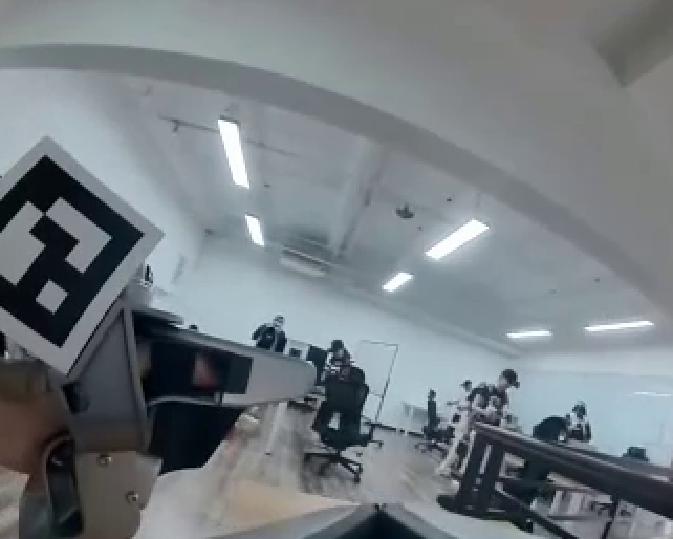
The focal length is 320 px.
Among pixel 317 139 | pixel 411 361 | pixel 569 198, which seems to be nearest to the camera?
pixel 569 198

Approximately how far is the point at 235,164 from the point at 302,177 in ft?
3.466

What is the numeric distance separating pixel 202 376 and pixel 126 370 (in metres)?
0.039

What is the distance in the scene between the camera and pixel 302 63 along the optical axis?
4.393 ft

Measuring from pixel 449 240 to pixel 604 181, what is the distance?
1.992 meters

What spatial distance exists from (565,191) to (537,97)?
56.6 centimetres

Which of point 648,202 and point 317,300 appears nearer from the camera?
point 648,202

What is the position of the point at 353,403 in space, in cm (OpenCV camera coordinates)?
(14.4, 127.8, 283.1)

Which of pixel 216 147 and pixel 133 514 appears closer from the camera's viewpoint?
pixel 133 514

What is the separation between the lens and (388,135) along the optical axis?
4.743 feet

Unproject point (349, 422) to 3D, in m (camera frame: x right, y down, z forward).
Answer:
(0.097, 1.456, 2.777)

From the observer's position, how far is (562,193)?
1382 mm

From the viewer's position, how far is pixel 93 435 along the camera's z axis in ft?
0.283

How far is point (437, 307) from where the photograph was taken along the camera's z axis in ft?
17.873

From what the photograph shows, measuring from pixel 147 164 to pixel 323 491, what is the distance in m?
4.271

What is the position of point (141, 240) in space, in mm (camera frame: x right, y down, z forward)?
(-71, -13, 112)

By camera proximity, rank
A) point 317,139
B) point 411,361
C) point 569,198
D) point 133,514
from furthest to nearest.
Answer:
point 411,361 → point 317,139 → point 569,198 → point 133,514

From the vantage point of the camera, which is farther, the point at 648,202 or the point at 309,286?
the point at 309,286

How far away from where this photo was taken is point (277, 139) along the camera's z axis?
143.73 inches

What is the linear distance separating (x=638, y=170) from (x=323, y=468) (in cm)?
370.0

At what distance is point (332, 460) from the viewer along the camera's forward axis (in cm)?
290.7

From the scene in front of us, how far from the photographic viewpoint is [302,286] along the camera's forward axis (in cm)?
561.8

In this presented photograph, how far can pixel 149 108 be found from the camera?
324.4cm
